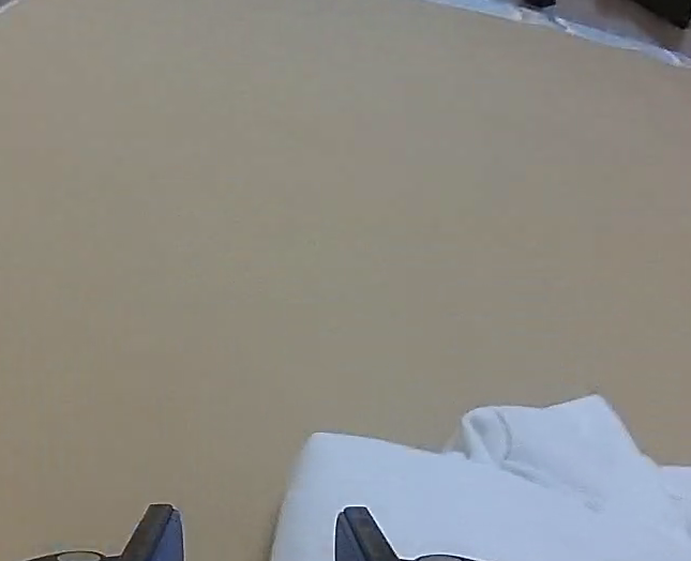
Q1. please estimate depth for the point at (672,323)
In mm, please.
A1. 536 millimeters

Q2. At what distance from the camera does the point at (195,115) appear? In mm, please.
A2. 680 millimeters

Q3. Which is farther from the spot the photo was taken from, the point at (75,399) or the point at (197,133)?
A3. the point at (197,133)

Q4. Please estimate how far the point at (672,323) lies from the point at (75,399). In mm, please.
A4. 404 millimeters

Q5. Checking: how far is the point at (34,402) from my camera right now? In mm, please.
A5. 349 millimeters

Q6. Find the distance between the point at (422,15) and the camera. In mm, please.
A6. 1188 millimeters

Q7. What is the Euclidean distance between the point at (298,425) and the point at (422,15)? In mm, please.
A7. 957 millimeters

